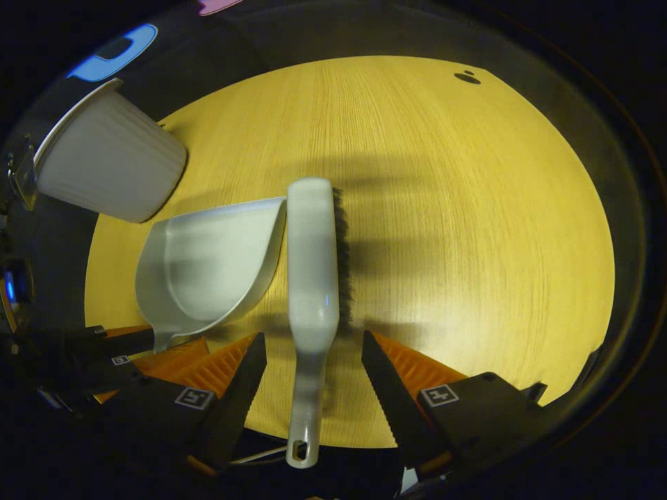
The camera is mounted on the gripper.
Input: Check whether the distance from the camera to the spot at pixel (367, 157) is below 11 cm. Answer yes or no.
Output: no
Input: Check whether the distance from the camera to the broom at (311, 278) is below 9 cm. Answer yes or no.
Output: no
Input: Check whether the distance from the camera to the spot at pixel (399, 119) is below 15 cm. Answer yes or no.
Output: no
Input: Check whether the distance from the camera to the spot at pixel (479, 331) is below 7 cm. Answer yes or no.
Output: no
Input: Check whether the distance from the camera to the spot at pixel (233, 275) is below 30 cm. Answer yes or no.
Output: yes
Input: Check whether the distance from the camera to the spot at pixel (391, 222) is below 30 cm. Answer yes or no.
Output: yes
